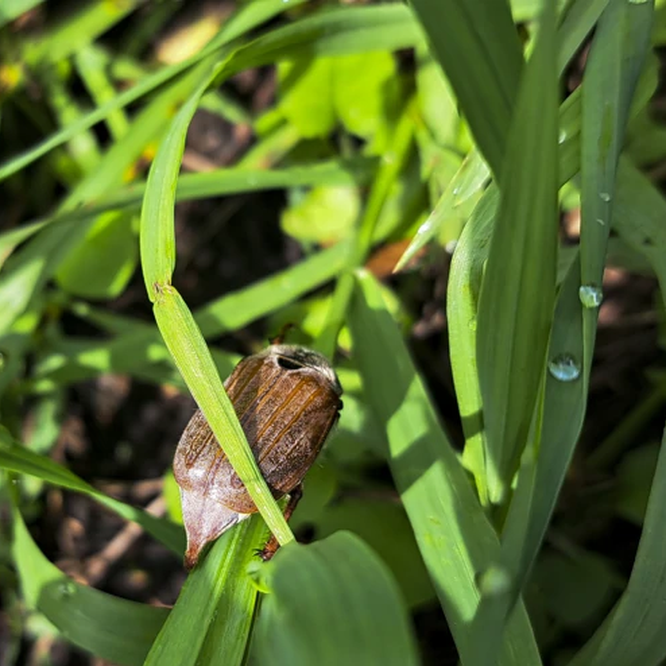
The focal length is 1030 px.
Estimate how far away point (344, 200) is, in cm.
15.7
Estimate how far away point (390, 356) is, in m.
0.12
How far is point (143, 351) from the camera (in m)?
0.14
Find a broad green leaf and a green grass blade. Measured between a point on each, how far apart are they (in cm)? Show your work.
Broad green leaf: at (84, 607), depth ≈ 11.6 cm
Green grass blade: at (181, 316), depth ≈ 9.8 cm
Difference across the image ≈ 3.5 cm
Depth difference = 11.6 - 9.8 = 1.8 cm
Straight-line distance = sqrt(difference across the image^2 + depth difference^2) = sqrt(3.5^2 + 1.8^2) = 3.9 cm
